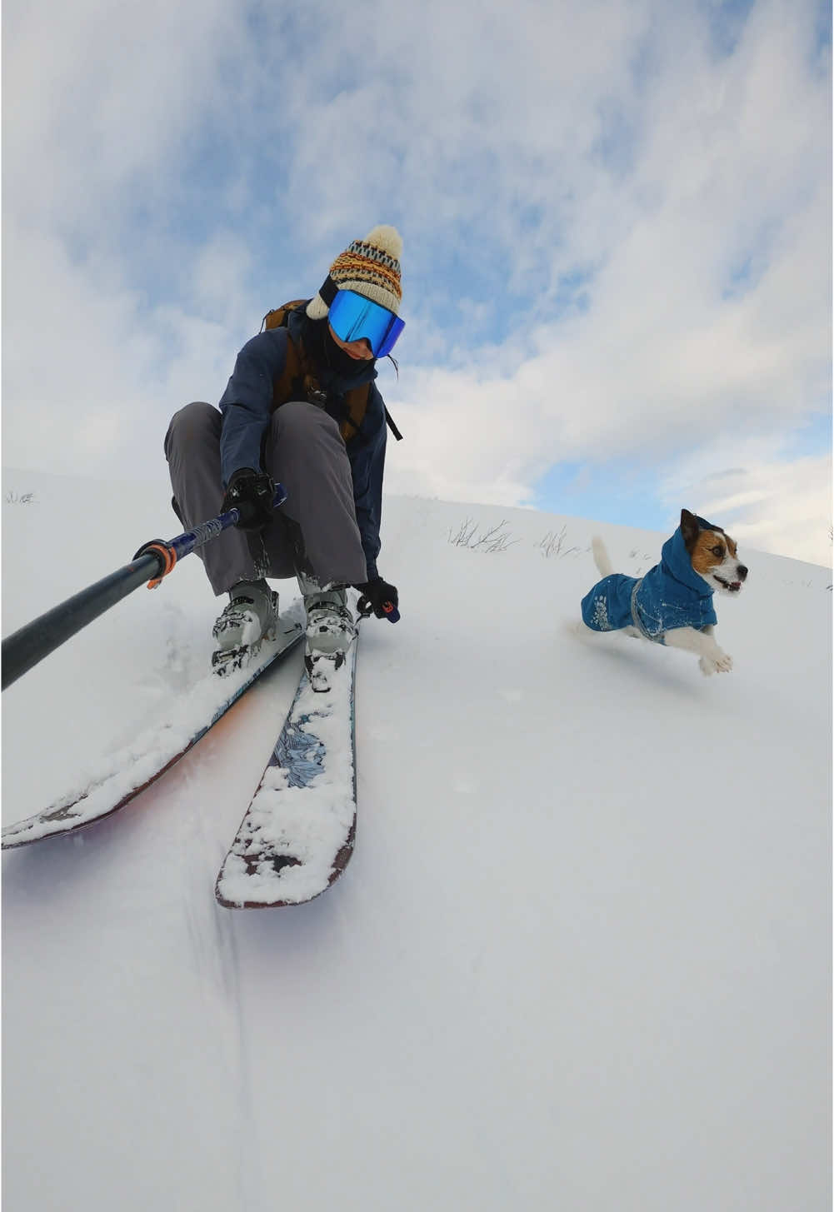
(1) Before I do anything, I need to know how wide the skier seen at (303, 451) is. Roughly is fine. Tell me briefly.
Solution: For the skier seen at (303, 451), the width is 0.5 meters.
(2) How far should the jaws open to grab the ski boot seen at (327, 633)? Roughly is fine. Use a full sentence.
Solution: A grasp on the ski boot seen at (327, 633) requires a jaw opening of about 0.1 meters.
(3) Out of the skier seen at (303, 451) and the ski seen at (300, 799), which is closer in? Use a full sentence.
Solution: Looking at the skier seen at (303, 451) and the ski seen at (300, 799), the camera sits closer to the ski.
